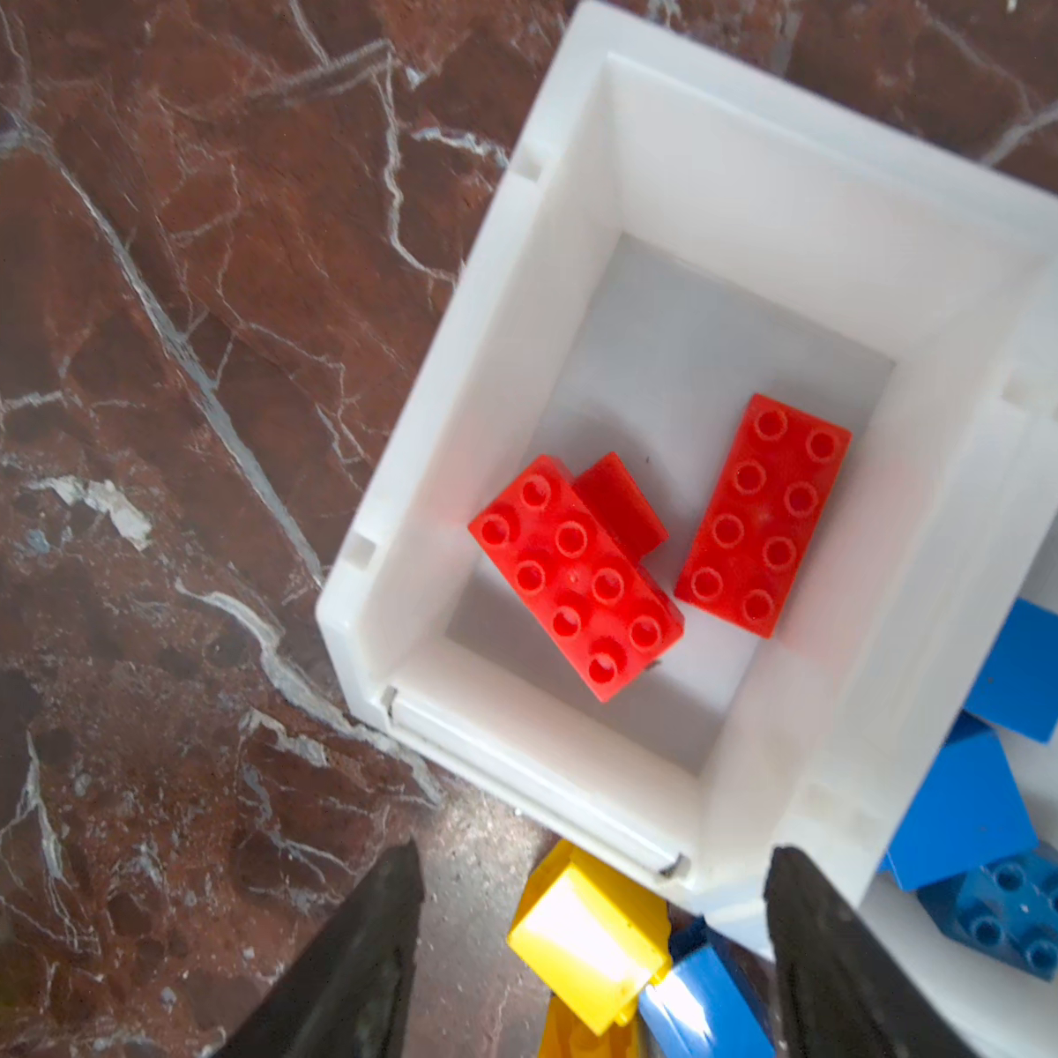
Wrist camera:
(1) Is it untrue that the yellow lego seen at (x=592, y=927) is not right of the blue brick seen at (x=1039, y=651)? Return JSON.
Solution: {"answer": "no"}
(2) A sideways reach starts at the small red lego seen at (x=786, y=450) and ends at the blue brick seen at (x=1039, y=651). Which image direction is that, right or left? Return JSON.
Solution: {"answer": "right"}
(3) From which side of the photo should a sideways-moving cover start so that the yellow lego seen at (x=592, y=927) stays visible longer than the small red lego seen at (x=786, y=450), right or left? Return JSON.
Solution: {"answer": "right"}
